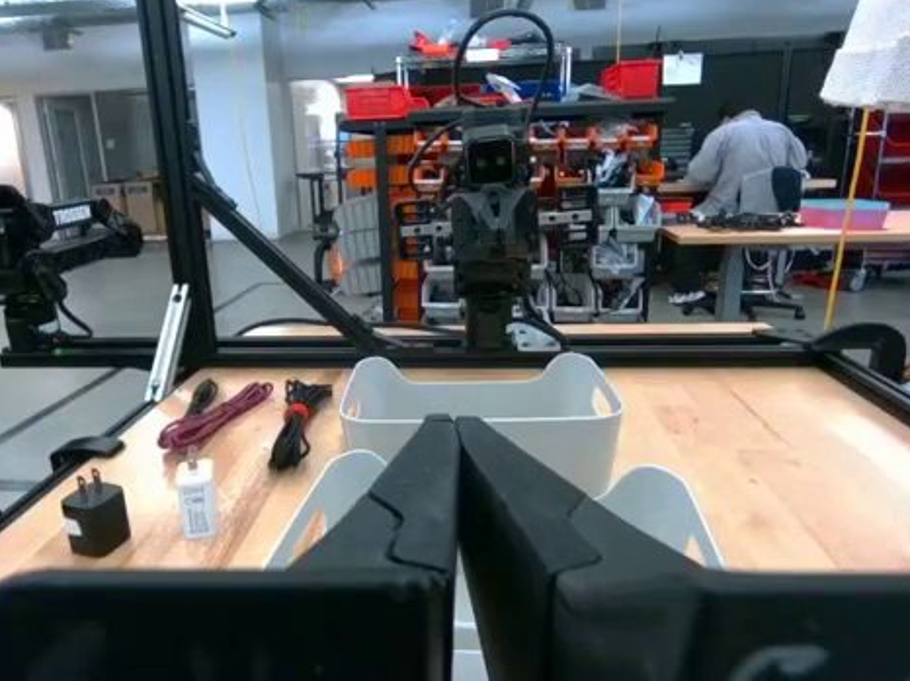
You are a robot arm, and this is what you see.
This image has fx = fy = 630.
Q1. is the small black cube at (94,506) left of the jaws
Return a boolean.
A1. true

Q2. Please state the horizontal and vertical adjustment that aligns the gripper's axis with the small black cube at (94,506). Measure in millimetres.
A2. left by 207 millimetres, then down by 199 millimetres

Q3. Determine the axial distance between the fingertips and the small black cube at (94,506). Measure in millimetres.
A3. around 254 millimetres

